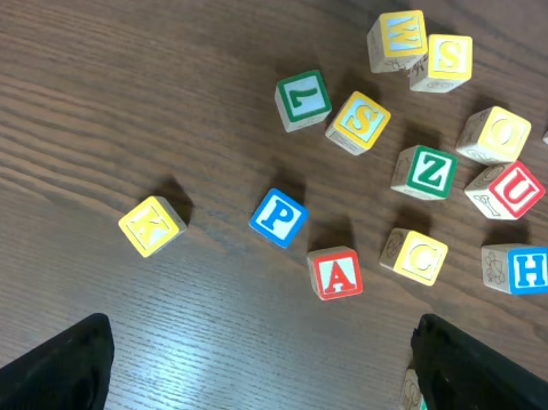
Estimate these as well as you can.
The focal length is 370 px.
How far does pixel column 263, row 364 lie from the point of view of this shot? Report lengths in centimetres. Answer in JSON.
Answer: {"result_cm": 27.4}
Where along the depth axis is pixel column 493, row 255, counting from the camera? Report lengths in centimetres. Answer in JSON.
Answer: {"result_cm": 27.0}
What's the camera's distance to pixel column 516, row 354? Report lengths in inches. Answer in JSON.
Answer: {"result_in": 11.3}
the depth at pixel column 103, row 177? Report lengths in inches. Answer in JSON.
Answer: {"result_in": 10.6}
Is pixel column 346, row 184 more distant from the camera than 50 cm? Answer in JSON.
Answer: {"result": false}
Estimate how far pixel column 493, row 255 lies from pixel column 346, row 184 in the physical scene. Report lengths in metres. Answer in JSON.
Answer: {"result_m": 0.116}
